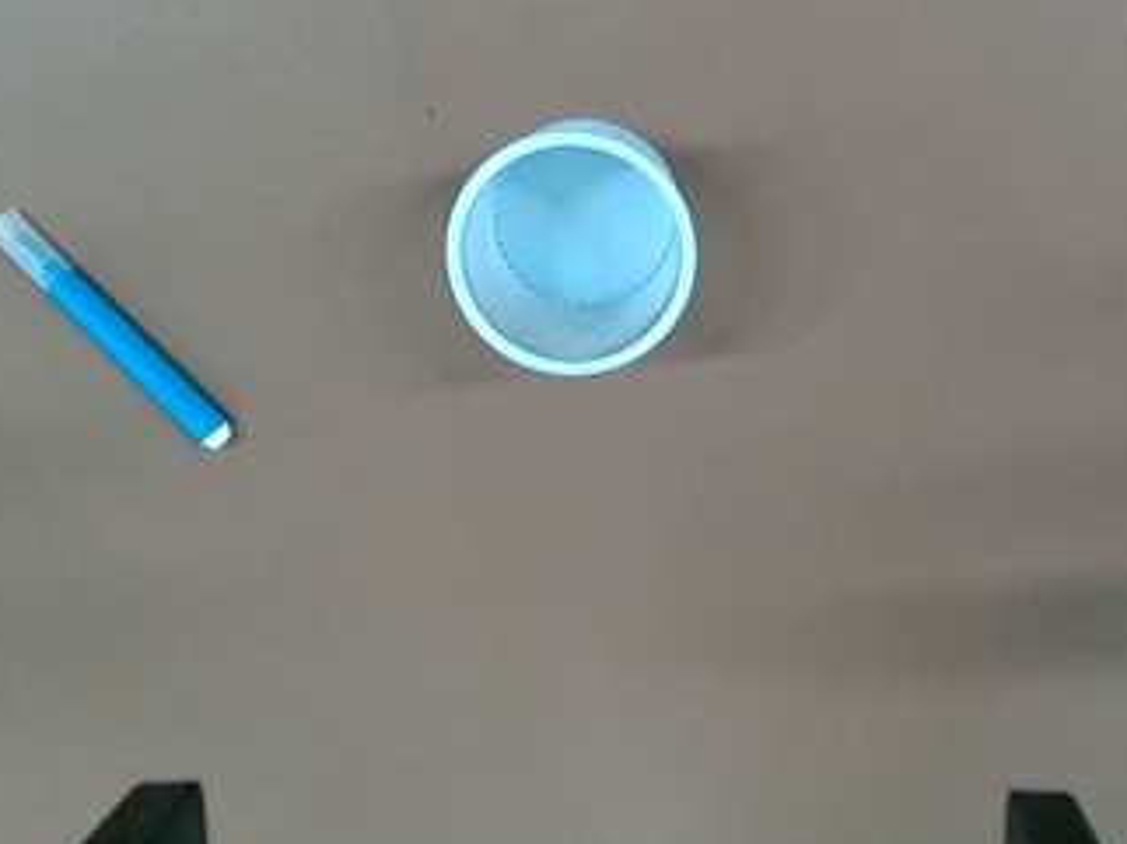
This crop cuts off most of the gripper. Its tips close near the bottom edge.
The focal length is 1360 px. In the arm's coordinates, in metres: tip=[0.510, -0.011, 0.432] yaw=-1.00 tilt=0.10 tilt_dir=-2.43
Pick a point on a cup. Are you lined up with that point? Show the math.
Cup: pixel (568, 229)
Where the gripper would land: (661, 270)
Offset right in the image: about -0.039 m
Offset up in the image: about 0.015 m
Image right, in the arm's axes = (cos(yaw), sin(yaw)) = (cos(-1.00), sin(-1.00)) = (0.540, -0.841)
Image up, in the arm's axes = (-sin(yaw), cos(yaw)) = (0.841, 0.540)
Move = offset right * image right + offset up * image up = -0.039 * (0.540, -0.841) + 0.015 * (0.841, 0.540) = (-0.008, 0.041) m
Goal = tip + move = (0.510, -0.011) + (-0.008, 0.041) = (0.502, 0.030) m
Distance to move = sqrt((-0.008)^2 + 0.041^2) = 0.042 m
Lined up (within 0.02 m)? 0.042 >= 0.02, so no
